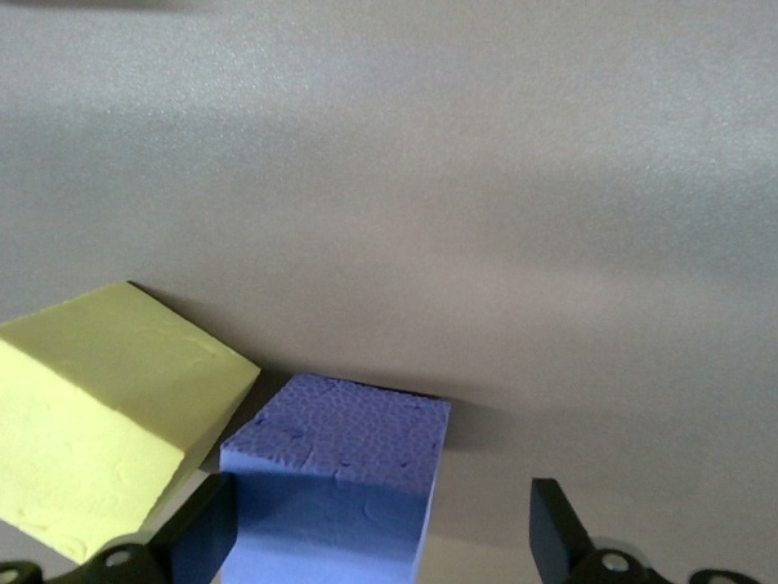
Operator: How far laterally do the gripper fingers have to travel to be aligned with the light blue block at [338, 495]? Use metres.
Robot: Left by 0.011 m.
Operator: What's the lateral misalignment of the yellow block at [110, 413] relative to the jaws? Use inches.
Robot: Left by 3.0 in.
